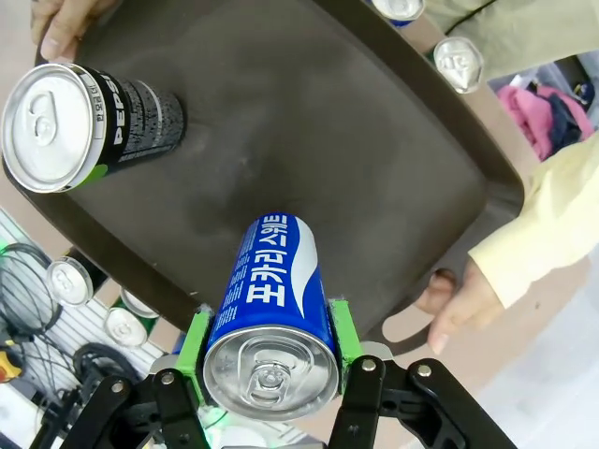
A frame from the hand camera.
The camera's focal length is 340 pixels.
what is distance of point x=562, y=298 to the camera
Close to 49.3 cm.

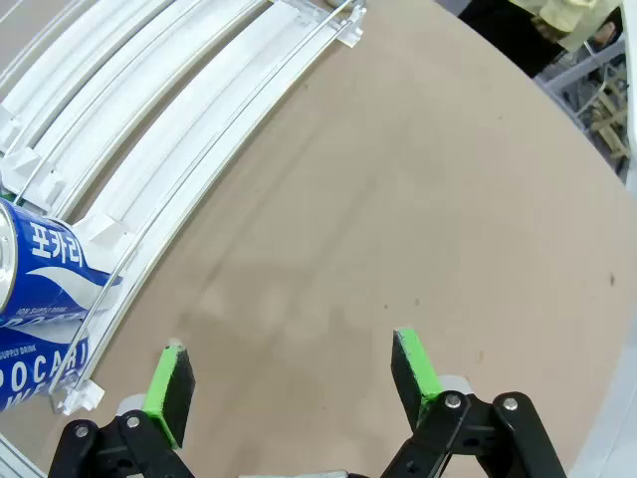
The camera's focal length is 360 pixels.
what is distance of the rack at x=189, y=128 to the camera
Close to 24.3 cm.

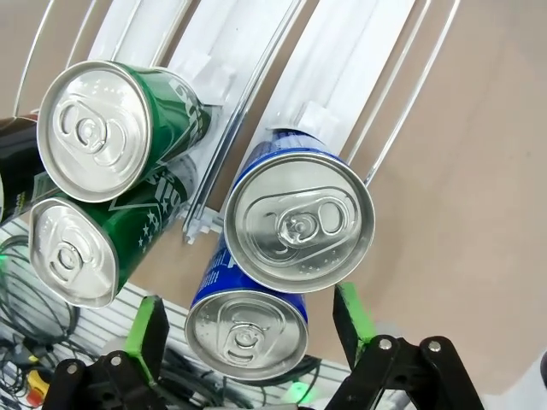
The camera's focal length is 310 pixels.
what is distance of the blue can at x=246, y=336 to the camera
Close to 11.8 cm.

